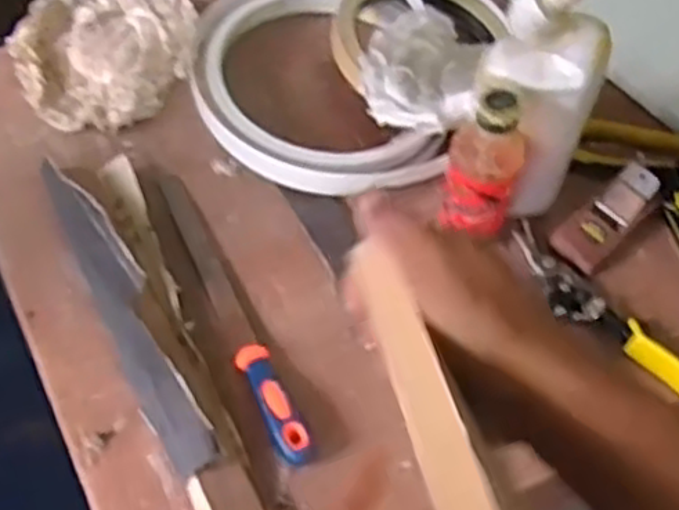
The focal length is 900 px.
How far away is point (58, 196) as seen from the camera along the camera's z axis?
75.3 cm

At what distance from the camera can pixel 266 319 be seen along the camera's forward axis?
752 mm

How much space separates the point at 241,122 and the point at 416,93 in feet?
0.52

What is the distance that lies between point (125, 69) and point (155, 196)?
0.460 ft

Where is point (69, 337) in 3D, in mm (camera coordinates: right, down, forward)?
(-220, 68, 740)

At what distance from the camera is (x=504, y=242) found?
789 mm

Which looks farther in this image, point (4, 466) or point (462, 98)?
point (4, 466)

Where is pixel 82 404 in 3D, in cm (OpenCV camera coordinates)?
(-20.2, 11.7, 71.2)

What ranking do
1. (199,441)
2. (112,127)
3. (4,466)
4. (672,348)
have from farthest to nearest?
(4,466), (112,127), (672,348), (199,441)

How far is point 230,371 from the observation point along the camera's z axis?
723 millimetres

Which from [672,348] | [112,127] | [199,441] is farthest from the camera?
[112,127]

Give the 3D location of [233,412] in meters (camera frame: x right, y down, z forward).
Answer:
(-0.083, 0.123, 0.705)

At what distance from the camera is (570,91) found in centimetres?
65.5

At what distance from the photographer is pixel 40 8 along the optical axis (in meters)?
0.86

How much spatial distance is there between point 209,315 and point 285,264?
0.08 metres

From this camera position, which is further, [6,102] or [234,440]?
[6,102]

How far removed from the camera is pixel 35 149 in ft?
2.71

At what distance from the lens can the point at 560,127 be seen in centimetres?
69.0

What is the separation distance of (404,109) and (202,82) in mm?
188

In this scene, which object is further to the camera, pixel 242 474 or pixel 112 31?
pixel 112 31

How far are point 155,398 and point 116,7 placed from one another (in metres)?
0.42

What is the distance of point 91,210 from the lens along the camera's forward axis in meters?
0.74

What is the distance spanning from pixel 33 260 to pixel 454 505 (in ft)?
1.89
